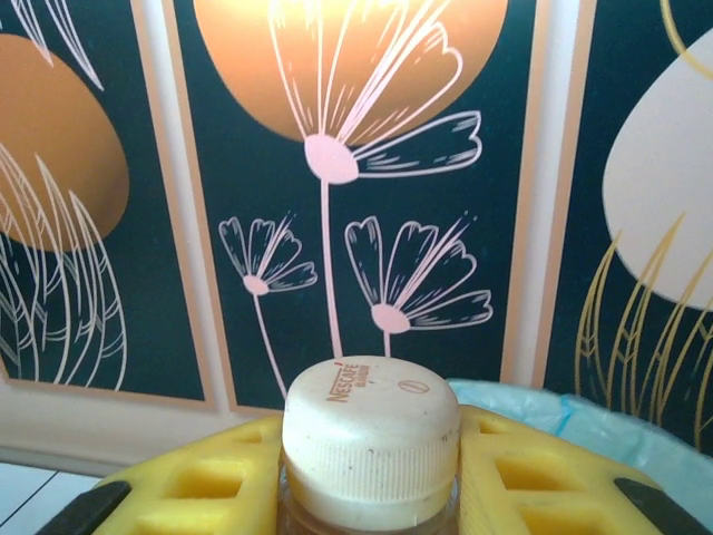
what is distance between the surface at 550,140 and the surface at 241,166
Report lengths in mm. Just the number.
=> 283
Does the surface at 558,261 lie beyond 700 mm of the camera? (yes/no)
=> no
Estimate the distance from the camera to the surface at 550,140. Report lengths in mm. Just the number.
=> 366
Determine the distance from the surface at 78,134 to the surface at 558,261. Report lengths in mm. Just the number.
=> 496
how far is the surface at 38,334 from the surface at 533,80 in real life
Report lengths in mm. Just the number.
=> 648
